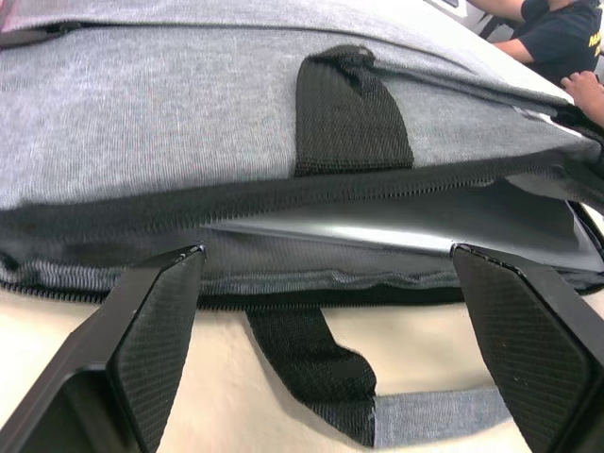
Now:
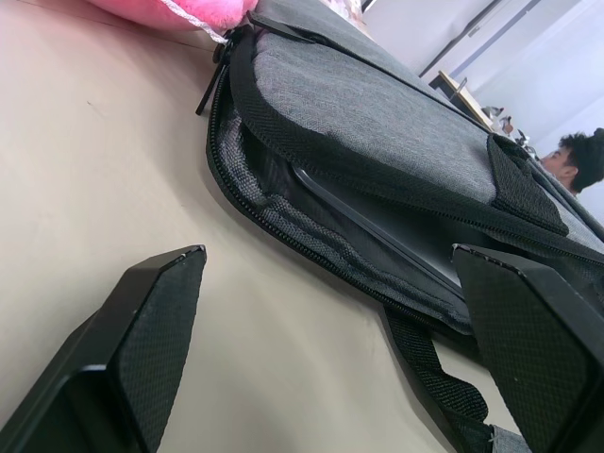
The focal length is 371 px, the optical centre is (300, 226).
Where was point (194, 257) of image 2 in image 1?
on the gripper
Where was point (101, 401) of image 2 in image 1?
on the gripper
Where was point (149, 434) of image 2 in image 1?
on the gripper
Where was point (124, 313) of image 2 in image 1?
on the gripper
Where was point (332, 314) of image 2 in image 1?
hidden
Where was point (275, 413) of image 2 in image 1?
out of view
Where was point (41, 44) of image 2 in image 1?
out of view
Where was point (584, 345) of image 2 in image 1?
on the gripper
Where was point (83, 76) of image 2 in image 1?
out of view
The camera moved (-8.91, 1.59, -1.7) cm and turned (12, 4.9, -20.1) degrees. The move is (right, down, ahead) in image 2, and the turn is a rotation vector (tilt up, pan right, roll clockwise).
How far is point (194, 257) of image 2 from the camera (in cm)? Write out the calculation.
Match in image 1: it moves with the camera, so can't triangulate
Estimated depth ≈ 9.0 cm
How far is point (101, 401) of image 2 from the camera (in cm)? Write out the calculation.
Match in image 1: it moves with the camera, so can't triangulate
Estimated depth ≈ 5.6 cm
